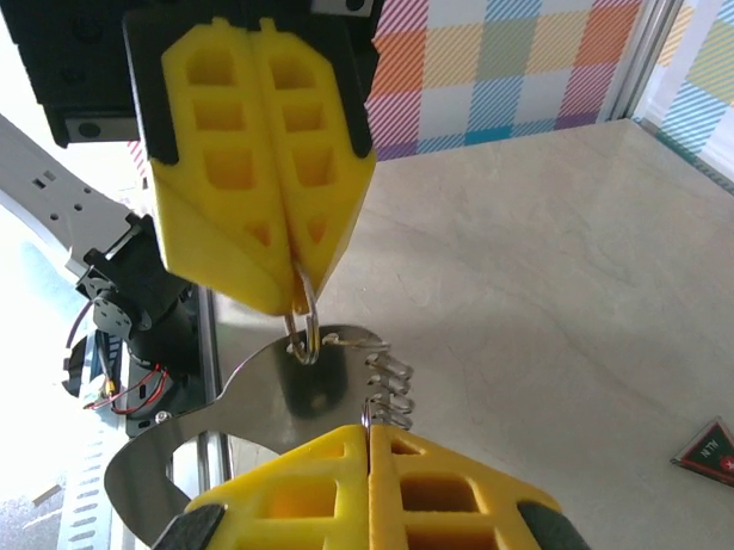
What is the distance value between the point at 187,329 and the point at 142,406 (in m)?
0.080

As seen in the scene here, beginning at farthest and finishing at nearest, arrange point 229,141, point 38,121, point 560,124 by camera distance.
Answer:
point 560,124 > point 38,121 > point 229,141

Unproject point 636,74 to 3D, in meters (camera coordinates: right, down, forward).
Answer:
(0.450, -0.334, 0.782)

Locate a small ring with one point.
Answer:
(304, 327)

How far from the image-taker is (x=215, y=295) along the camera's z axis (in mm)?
536

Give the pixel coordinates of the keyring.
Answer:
(241, 407)

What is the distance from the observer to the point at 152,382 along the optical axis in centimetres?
44.9

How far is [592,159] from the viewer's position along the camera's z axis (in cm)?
71.6

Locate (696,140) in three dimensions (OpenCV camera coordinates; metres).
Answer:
(0.506, -0.207, 0.721)

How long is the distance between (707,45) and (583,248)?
383 mm

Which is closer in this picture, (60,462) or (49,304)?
(60,462)

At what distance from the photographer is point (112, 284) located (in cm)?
36.5

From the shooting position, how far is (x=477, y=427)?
1.392 feet

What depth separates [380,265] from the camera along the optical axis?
56.4 cm

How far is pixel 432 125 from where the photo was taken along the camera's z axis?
76.5 cm

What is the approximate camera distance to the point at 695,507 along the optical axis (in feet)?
1.238

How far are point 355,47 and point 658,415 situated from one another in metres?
0.439

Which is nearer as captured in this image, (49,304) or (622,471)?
(622,471)

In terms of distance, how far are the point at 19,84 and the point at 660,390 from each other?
0.773m

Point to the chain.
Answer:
(389, 376)
